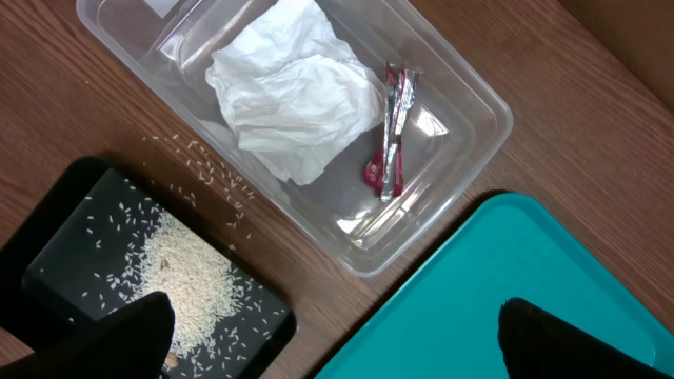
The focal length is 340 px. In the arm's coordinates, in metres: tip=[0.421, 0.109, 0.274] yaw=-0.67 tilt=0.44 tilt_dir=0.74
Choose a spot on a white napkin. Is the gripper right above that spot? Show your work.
White napkin: pixel (298, 91)
Spot straight below the gripper: (319, 215)
Gap right in the image ~ -0.021 m
Gap up in the image ~ 0.123 m
Image right, in the arm's axes = (cos(yaw), sin(yaw)) = (cos(-0.67), sin(-0.67)) = (0.784, -0.621)
Image up, in the arm's axes = (-sin(yaw), cos(yaw)) = (0.621, 0.784)
Move = gap right * image right + gap up * image up = -0.021 * (0.784, -0.621) + 0.123 * (0.621, 0.784) = (0.060, 0.109) m
New position = tip + move = (0.421, 0.109) + (0.060, 0.109) = (0.481, 0.218) m
Length of the move = sqrt(0.060**2 + 0.109**2) = 0.124 m
Lined up (within 0.02 m)? 0.124 >= 0.02, so no
